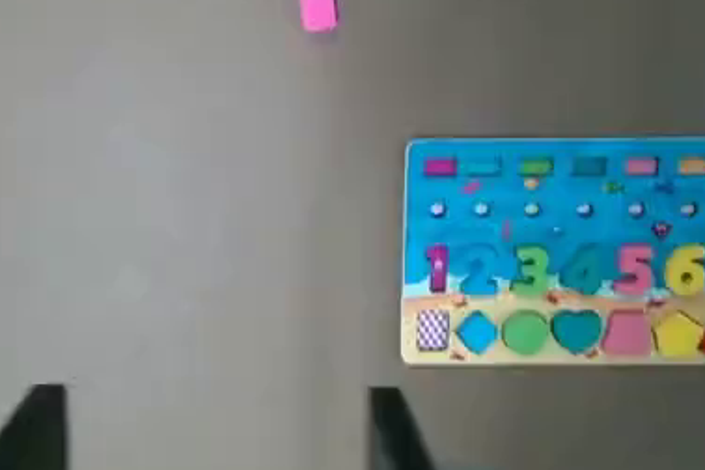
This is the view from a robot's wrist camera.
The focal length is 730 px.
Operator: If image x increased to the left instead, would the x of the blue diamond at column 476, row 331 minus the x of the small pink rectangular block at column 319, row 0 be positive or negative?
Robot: Negative.
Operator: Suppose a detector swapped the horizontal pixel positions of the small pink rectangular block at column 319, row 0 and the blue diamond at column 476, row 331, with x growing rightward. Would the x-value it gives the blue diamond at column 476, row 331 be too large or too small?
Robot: Too small.
